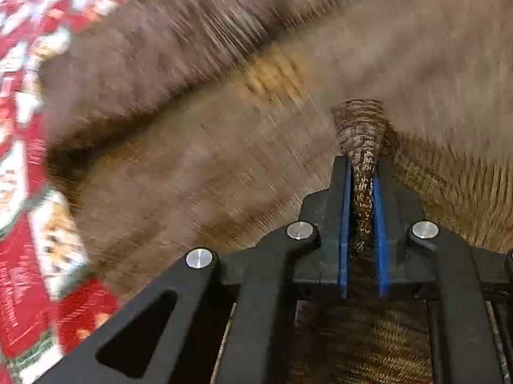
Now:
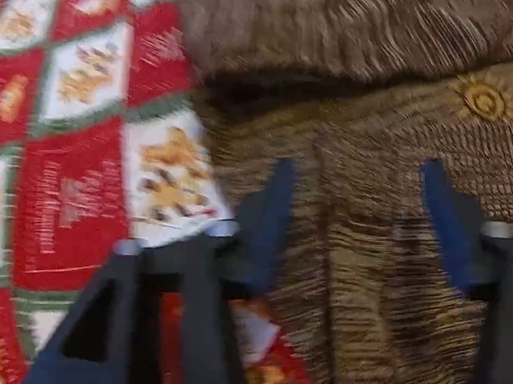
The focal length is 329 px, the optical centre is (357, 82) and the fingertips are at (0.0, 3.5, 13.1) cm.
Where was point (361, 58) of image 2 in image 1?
[149, 91]
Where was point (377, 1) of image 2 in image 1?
[168, 33]
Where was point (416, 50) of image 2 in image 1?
[199, 59]
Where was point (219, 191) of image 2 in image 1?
[81, 237]
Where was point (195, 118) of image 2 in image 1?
[56, 189]
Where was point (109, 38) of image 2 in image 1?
[12, 157]
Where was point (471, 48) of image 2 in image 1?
[244, 34]
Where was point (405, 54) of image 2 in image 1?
[186, 69]
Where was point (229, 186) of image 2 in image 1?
[82, 231]
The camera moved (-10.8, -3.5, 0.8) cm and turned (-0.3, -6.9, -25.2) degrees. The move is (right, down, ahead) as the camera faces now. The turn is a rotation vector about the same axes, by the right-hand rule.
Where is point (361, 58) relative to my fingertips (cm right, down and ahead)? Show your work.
In image 1: (149, 91)
Lens distortion: too large to triangulate
Estimated depth ≈ 19.5 cm
Right of the camera = (x - centre x) * depth / focal length = (361 - 357) * 19.5 / 329 = 0.2 cm
Down from the camera = (y - centre y) * depth / focal length = (58 - 82) * 19.5 / 329 = -1.4 cm
Offset = (right, down, depth) - fingertips = (0.2, -1.4, 19.5) - (0.0, 3.5, 13.1) = (0.2, -4.9, 6.4) cm
Between the fingers? no
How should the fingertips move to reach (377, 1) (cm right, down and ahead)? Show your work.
In image 1: (168, 33)
Lens distortion: too large to triangulate
Estimated depth ≈ 24.0 cm
Right of the camera = (x - centre x) * depth / focal length = (377 - 357) * 24.0 / 329 = 1.5 cm
Down from the camera = (y - centre y) * depth / focal length = (1 - 82) * 24.0 / 329 = -5.9 cm
Offset = (right, down, depth) - fingertips = (1.5, -5.9, 24.0) - (0.0, 3.5, 13.1) = (1.5, -9.4, 10.9) cm
Between the fingers? no
